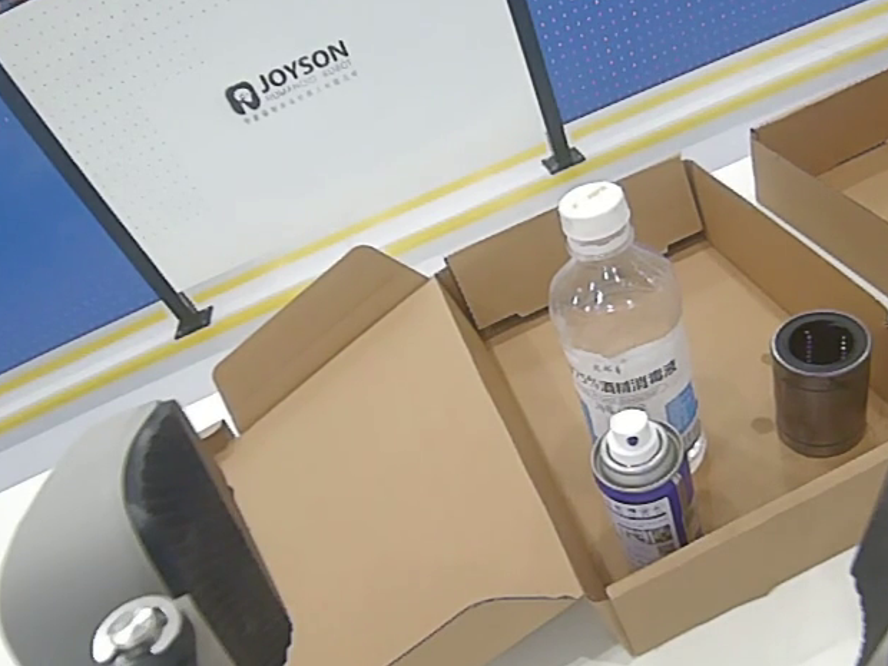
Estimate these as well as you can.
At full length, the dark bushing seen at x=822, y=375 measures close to 8 centimetres.
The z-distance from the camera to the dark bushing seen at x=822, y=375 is 35 centimetres.
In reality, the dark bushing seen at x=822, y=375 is 5 centimetres wide.
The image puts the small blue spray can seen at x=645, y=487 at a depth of 30 centimetres.
